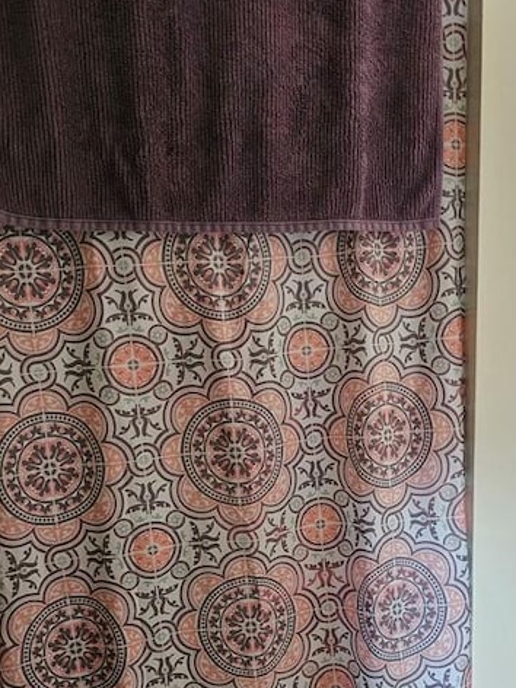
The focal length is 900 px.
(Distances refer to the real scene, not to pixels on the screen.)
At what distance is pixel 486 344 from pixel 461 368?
0.19ft

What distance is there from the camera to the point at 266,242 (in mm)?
1508

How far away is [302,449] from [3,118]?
694 mm

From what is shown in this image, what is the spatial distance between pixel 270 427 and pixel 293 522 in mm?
175

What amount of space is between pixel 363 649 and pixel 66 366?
0.72m

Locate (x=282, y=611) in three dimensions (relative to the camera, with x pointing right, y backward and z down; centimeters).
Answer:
(4, -155, 47)

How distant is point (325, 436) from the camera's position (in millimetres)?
1555

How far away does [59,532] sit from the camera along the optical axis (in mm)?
1453

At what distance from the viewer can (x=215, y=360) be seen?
1.50 metres

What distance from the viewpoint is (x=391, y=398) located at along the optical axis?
5.11 ft

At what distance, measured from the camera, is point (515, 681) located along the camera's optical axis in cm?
165

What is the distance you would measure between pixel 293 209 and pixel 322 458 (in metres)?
0.42

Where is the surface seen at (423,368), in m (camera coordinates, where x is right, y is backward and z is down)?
(0.29, -1.57, 0.04)

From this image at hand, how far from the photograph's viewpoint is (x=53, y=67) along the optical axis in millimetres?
1391

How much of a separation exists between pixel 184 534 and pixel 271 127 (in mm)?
674

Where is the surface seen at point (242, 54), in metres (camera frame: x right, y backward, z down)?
(-0.02, -1.44, -0.44)

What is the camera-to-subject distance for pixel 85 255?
1.45m

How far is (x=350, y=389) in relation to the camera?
5.08 feet
